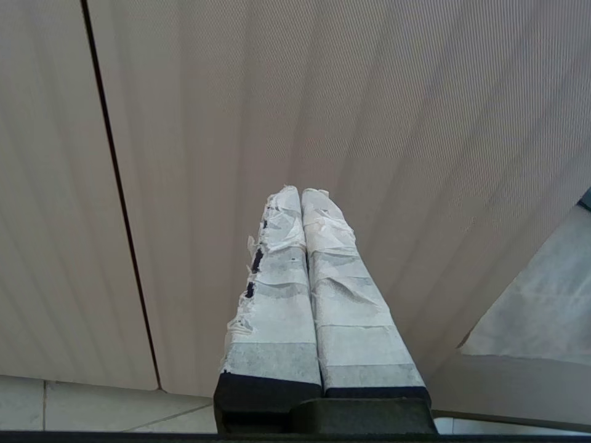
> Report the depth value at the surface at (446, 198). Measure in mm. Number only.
367
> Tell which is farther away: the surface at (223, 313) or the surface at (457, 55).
surface at (223, 313)
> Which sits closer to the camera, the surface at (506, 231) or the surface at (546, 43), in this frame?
surface at (546, 43)
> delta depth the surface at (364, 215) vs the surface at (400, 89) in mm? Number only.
82
